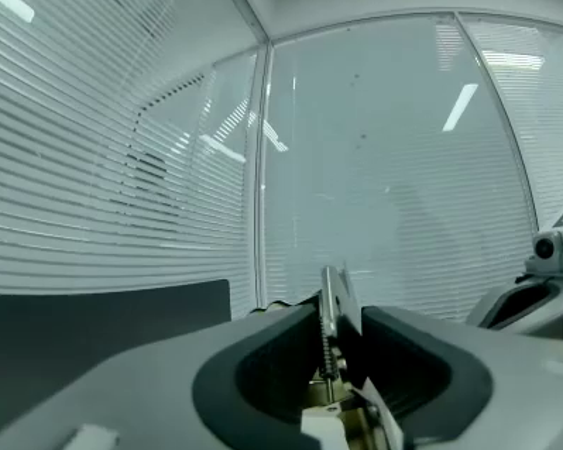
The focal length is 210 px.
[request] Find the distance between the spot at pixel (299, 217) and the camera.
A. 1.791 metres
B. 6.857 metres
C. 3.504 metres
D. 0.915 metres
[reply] D. 0.915 metres
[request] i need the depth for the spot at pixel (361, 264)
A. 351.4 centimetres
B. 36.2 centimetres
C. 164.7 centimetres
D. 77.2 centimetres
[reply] D. 77.2 centimetres
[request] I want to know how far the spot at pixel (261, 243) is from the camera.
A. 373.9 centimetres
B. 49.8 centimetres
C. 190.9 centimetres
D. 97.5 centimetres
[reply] D. 97.5 centimetres
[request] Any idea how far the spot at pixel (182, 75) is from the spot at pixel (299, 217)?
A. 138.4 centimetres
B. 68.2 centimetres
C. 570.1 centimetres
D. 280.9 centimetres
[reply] B. 68.2 centimetres
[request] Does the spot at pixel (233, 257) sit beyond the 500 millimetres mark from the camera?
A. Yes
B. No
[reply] A. Yes
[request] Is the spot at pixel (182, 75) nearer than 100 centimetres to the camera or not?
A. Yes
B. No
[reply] A. Yes
